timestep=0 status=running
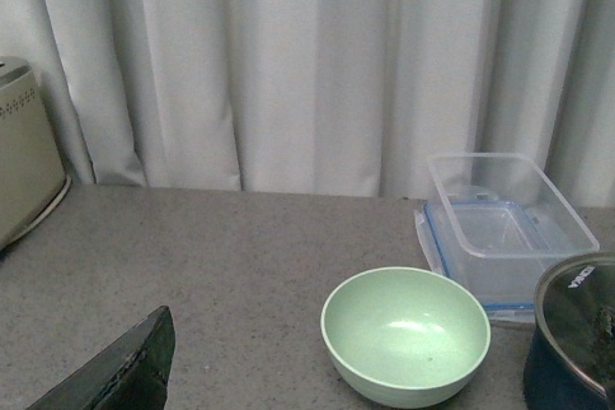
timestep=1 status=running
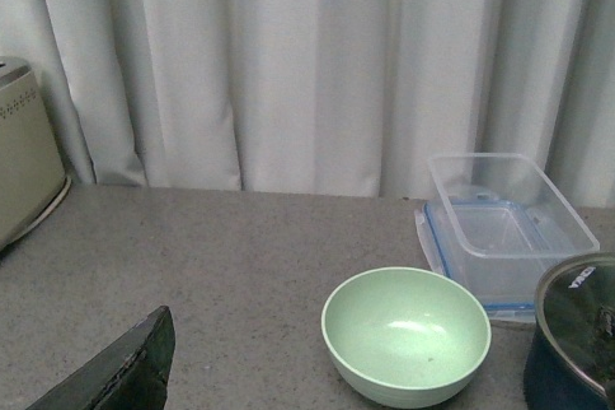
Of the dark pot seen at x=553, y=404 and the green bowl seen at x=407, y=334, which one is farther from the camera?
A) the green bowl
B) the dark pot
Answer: A
